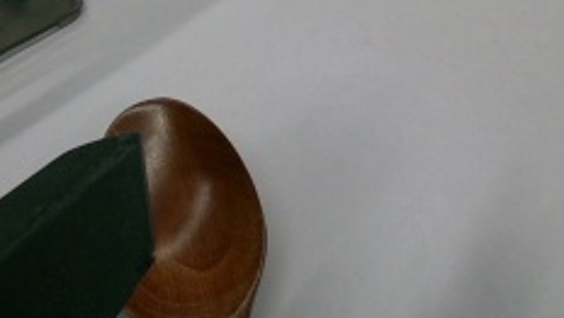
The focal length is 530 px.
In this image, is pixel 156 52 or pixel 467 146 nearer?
pixel 467 146

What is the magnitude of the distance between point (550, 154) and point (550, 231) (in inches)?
1.19

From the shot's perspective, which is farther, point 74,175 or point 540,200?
point 540,200

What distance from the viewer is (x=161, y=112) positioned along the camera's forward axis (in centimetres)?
15.3

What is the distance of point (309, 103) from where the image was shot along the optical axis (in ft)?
0.593

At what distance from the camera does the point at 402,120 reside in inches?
6.95

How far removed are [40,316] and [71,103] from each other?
12.4cm

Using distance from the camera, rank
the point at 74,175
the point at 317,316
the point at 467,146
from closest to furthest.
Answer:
1. the point at 74,175
2. the point at 317,316
3. the point at 467,146

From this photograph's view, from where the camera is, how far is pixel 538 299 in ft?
0.458

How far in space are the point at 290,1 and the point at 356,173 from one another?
86mm

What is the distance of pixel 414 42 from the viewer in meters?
0.199

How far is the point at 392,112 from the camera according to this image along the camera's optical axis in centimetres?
17.8

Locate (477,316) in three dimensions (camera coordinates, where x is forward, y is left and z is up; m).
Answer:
(0.138, -0.052, -0.042)

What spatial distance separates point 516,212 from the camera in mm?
155

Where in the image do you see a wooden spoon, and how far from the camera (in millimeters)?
(198,236), 144 millimeters

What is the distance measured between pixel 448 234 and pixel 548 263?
0.030 meters

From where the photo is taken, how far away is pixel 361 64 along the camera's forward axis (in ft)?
0.629

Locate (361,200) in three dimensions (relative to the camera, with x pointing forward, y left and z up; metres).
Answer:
(0.159, -0.024, -0.012)
